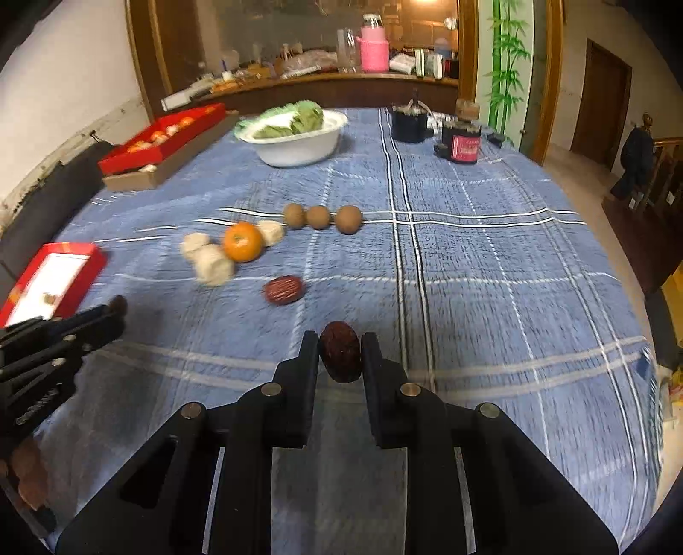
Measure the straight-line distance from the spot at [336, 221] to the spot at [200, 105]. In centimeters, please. About 97.2 cm
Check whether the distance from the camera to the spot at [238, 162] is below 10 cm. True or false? False
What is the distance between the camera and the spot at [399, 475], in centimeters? About 10.1 cm
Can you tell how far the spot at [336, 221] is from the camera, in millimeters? About 221 mm
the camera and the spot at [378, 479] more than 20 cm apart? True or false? False
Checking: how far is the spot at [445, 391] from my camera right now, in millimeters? About 129 mm
